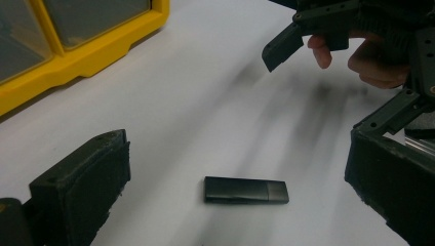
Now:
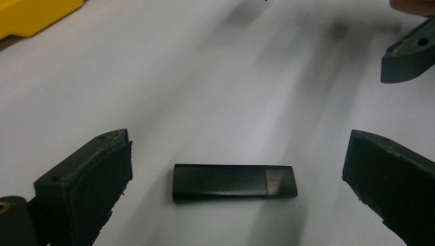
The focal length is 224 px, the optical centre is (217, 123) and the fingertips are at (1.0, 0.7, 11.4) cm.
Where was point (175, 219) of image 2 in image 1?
[205, 215]
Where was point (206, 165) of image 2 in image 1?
[227, 177]
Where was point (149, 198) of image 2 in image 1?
[187, 199]
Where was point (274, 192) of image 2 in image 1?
[273, 198]
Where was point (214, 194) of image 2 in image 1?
[232, 197]
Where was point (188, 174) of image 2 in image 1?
[214, 183]
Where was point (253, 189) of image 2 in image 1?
[259, 195]
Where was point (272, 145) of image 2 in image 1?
[276, 174]
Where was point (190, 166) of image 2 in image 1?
[216, 178]
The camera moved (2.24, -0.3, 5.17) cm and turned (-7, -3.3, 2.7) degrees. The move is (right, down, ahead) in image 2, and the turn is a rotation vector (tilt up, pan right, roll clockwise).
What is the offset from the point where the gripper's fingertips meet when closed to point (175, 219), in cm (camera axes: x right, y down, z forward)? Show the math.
Match in image 1: (205, 215)
Lens distortion: small
Without the rotation = (205, 215) rotated by (7, 3.3, -2.7) degrees = (222, 184)
Parallax in x = 222 - 175 = 47 px
Pixels from centre = 222 - 217 = 5 px
Depth = (focal length * move right - pixels from centre * move ahead) / parallax = (224 * 2.24 - 5 * 5.17) / 47 = (501.76 - 25.85) / 47 = 475.91 / 47 = 10.1 cm
Right of the camera = (x - centre x) * depth / focal length = (175 - 217) * 10.1 / 224 = -1.9 cm
Down from the camera = (y - centre y) * depth / focal length = (219 - 123) * 10.1 / 224 = 4.3 cm
Offset = (right, down, depth) - fingertips = (-1.9, 4.3, 10.1) - (1.0, 0.7, 11.4) = (-2.9, 3.6, -1.3) cm
Between the fingers? no
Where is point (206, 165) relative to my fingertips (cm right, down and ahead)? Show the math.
Match in image 1: (227, 177)
Lens distortion: small
Without the rotation = (227, 177) rotated by (7, 3.3, -2.7) degrees = (241, 148)
Parallax in x = 241 - 206 = 35 px
Pixels from centre = 241 - 217 = 24 px
Depth = (focal length * move right - pixels from centre * move ahead) / parallax = (224 * 2.24 - 24 * 5.17) / 35 = (501.76 - 124.08) / 35 = 377.68 / 35 = 10.8 cm
Right of the camera = (x - centre x) * depth / focal length = (206 - 217) * 10.8 / 224 = -0.5 cm
Down from the camera = (y - centre y) * depth / focal length = (165 - 123) * 10.8 / 224 = 2.0 cm
Offset = (right, down, depth) - fingertips = (-0.5, 2.0, 10.8) - (1.0, 0.7, 11.4) = (-1.5, 1.3, -0.6) cm
Between the fingers? maybe
